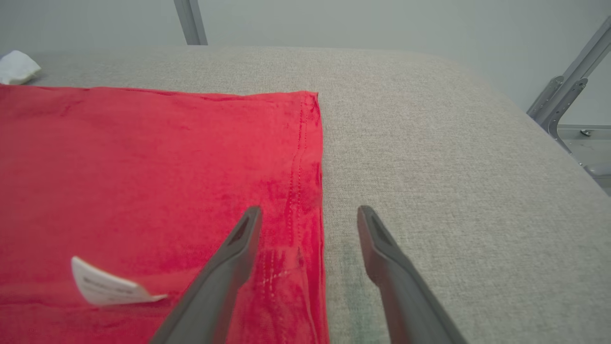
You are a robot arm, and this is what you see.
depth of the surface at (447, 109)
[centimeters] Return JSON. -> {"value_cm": 21.5}
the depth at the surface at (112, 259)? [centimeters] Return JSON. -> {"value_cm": 10.8}
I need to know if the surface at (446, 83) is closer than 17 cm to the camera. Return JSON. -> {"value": false}
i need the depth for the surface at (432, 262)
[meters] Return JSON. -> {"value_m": 0.120}
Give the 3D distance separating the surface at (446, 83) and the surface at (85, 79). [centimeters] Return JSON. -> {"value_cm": 36.6}
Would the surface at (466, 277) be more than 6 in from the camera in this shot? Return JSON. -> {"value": false}
